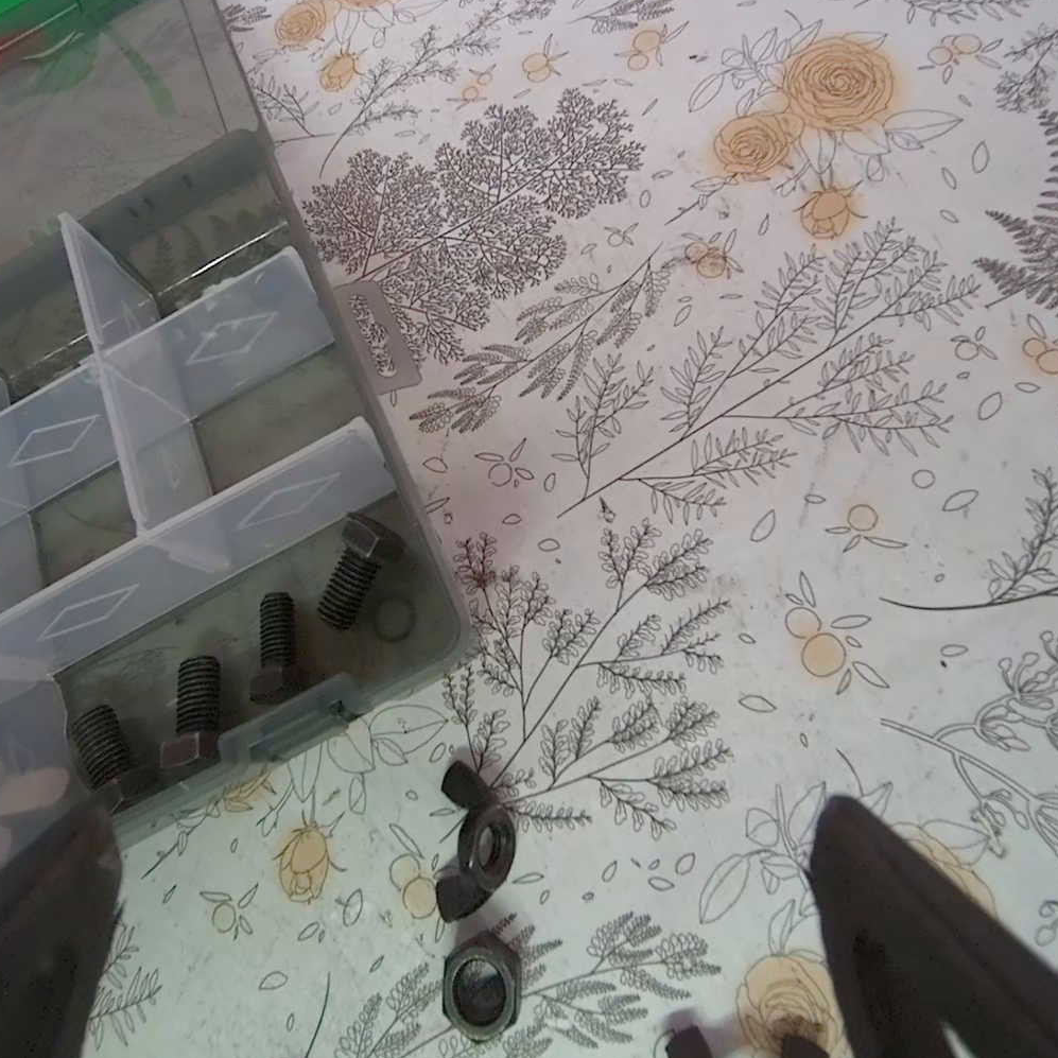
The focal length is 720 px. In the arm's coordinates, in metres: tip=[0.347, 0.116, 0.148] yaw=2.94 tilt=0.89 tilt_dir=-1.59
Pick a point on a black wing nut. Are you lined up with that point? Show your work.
Black wing nut: pixel (479, 848)
Spot straight below the gripper: (559, 797)
Error right in the picture ≈ -0.022 m
Error up in the picture ≈ -0.012 m
Picture right, in the arm's axes = (cos(yaw), sin(yaw)) = (cos(2.94), sin(2.94)) = (-0.980, 0.200)
Picture up, in the arm's axes = (-sin(yaw), cos(yaw)) = (-0.200, -0.980)
Move = error right × picture right + error up × picture up = -0.022 × (-0.980, 0.200) + (-0.012) × (-0.200, -0.980) = (0.024, 0.007) m
Target = tip + move = (0.347, 0.116) + (0.024, 0.007) = (0.371, 0.123) m
Length of the move = √(0.024² + 0.007²) = 0.025 m
Lined up (within 0.02 m)? 0.025 ≥ 0.02, so no
